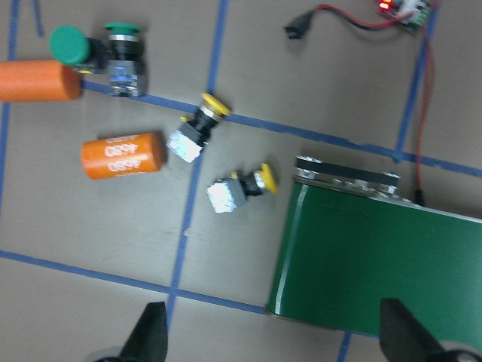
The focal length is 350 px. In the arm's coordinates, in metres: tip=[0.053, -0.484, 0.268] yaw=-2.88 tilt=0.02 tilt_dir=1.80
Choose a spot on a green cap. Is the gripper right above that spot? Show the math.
Green cap: at (69, 44)
Where the gripper would land: (254, 198)
Offset right in the image ≈ -0.182 m
Offset up in the image ≈ 0.170 m
Image right, in the arm's axes = (cos(yaw), sin(yaw)) = (cos(-2.88), sin(-2.88)) = (-0.966, -0.259)
Image up, in the arm's axes = (-sin(yaw), cos(yaw)) = (0.259, -0.966)
Move = offset right * image right + offset up * image up = -0.182 * (-0.966, -0.259) + 0.170 * (0.259, -0.966) = (0.220, -0.117) m
Goal = tip + move = (0.053, -0.484) + (0.220, -0.117) = (0.273, -0.601) m
Length of the move = sqrt(0.220^2 + (-0.117)^2) = 0.249 m
Lined up (within 0.02 m)? 0.249 >= 0.02, so no
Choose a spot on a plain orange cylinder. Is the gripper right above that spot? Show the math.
Plain orange cylinder: at (28, 81)
Where the gripper would land: (254, 198)
Offset right in the image ≈ -0.246 m
Offset up in the image ≈ 0.141 m
Image right, in the arm's axes = (cos(yaw), sin(yaw)) = (cos(-2.88), sin(-2.88)) = (-0.966, -0.259)
Image up, in the arm's axes = (-sin(yaw), cos(yaw)) = (0.259, -0.966)
Move = offset right * image right + offset up * image up = -0.246 * (-0.966, -0.259) + 0.141 * (0.259, -0.966) = (0.274, -0.072) m
Goal = tip + move = (0.053, -0.484) + (0.274, -0.072) = (0.327, -0.556) m
Length of the move = sqrt(0.274^2 + (-0.072)^2) = 0.283 m
Lined up (within 0.02 m)? 0.283 >= 0.02, so no
